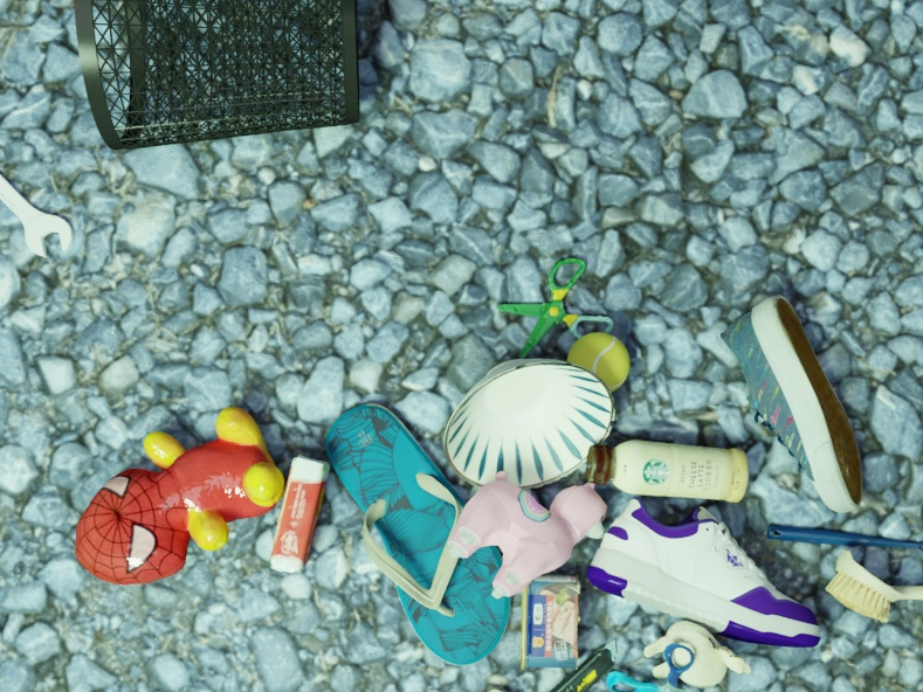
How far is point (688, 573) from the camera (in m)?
1.054
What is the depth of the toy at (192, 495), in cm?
107.9
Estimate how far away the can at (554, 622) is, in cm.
110.5
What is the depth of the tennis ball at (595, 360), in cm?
111.4
